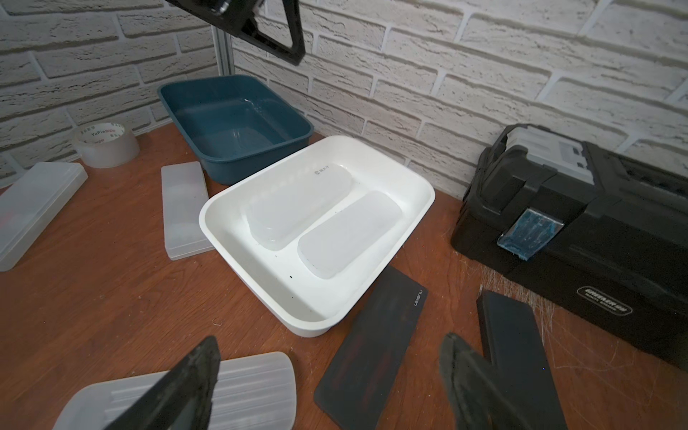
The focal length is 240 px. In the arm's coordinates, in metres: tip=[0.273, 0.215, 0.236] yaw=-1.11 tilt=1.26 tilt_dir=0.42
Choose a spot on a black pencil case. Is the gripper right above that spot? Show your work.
Black pencil case: at (376, 342)
Where the gripper would land: (304, 427)
Error right in the picture ≈ 0.082 m
Error up in the picture ≈ 0.075 m
Picture right, in the arm's axes = (cos(yaw), sin(yaw)) = (cos(-1.11), sin(-1.11)) = (0.445, -0.896)
Picture up, in the arm's axes = (-sin(yaw), cos(yaw)) = (0.896, 0.445)
Move = error right · picture right + error up · picture up = 0.082 · (0.445, -0.896) + 0.075 · (0.896, 0.445) = (0.104, -0.040) m
Target = tip + move = (0.273, 0.215) + (0.104, -0.040) = (0.377, 0.175) m
Length of the move = √(0.104² + (-0.040)²) = 0.111 m
Lined up (within 0.02 m)? 0.111 ≥ 0.02, so no
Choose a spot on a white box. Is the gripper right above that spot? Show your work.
White box: at (184, 208)
Where the gripper would land: (304, 427)
Error right in the picture ≈ -0.223 m
Error up in the picture ≈ 0.253 m
Picture right, in the arm's axes = (cos(yaw), sin(yaw)) = (cos(-1.11), sin(-1.11)) = (0.445, -0.896)
Picture up, in the arm's axes = (-sin(yaw), cos(yaw)) = (0.896, 0.445)
Move = error right · picture right + error up · picture up = -0.223 · (0.445, -0.896) + 0.253 · (0.896, 0.445) = (0.127, 0.312) m
Target = tip + move = (0.273, 0.215) + (0.127, 0.312) = (0.400, 0.527) m
Length of the move = √(0.127² + 0.312²) = 0.337 m
Lined up (within 0.02 m)? 0.337 ≥ 0.02, so no
